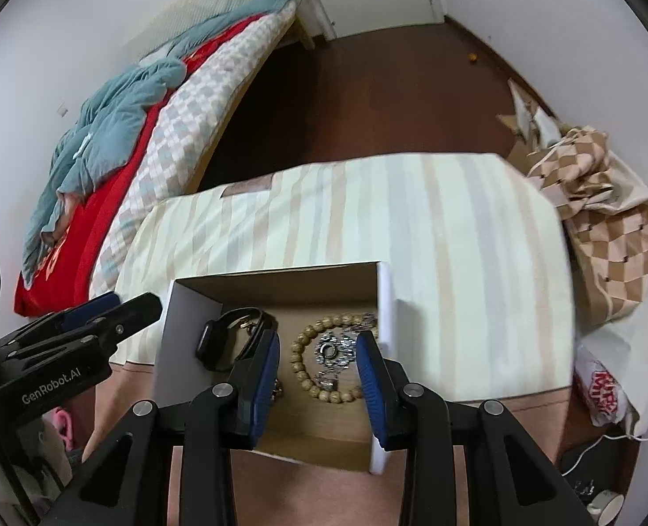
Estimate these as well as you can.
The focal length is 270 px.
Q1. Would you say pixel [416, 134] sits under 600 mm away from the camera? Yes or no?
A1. No.

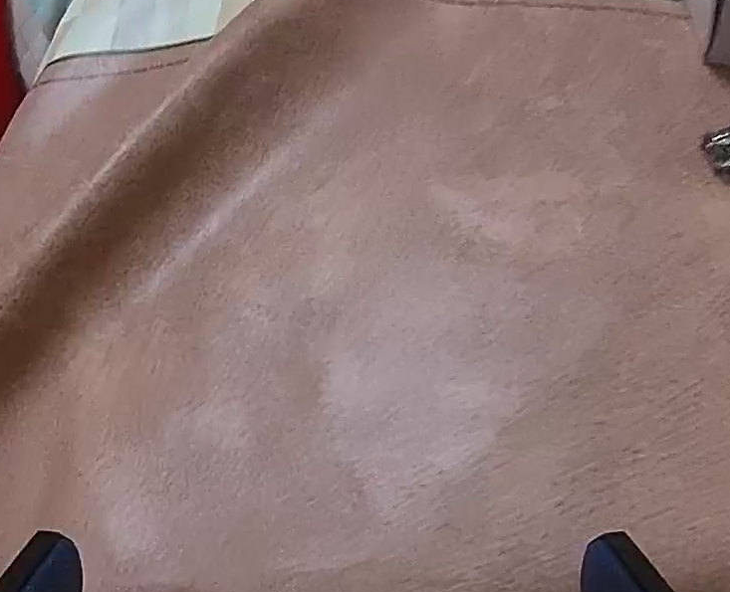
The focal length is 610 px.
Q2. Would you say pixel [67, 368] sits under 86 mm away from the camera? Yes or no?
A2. No.

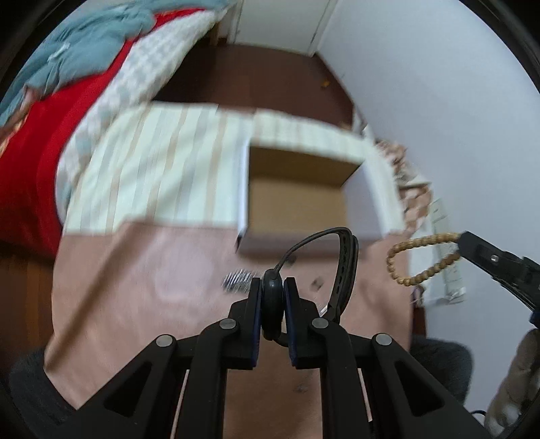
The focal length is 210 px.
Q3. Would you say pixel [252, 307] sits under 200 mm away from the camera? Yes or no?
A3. Yes.

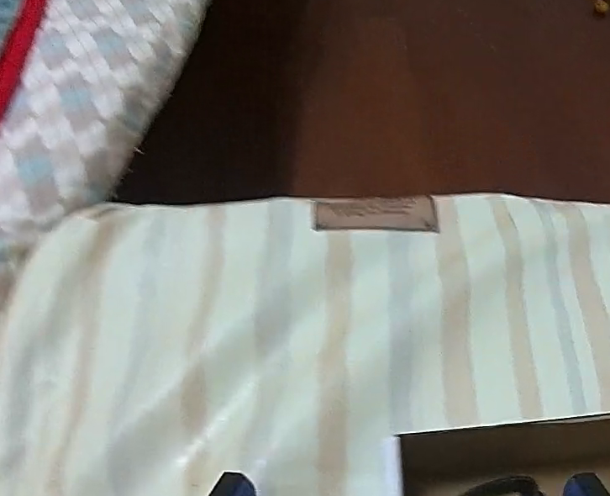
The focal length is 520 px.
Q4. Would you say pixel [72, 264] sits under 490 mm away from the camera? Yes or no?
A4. Yes.

